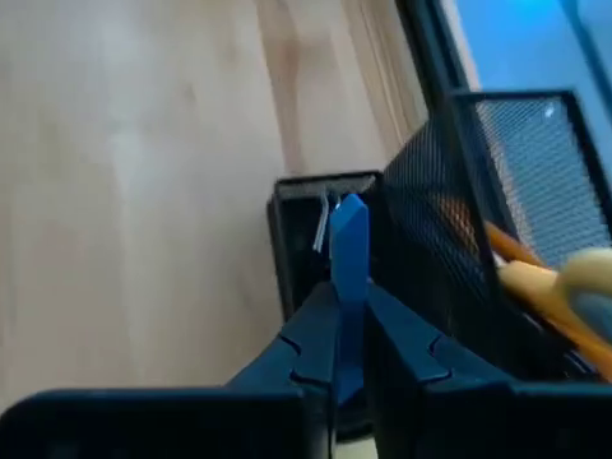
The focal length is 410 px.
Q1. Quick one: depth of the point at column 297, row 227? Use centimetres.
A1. about 19.2 centimetres

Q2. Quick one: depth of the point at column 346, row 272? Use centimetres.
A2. about 9.3 centimetres

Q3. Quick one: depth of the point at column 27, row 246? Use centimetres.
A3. about 19.2 centimetres

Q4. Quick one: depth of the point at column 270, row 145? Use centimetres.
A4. about 23.1 centimetres

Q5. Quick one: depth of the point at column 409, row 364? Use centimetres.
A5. about 6.4 centimetres

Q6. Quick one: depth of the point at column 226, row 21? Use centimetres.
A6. about 24.8 centimetres

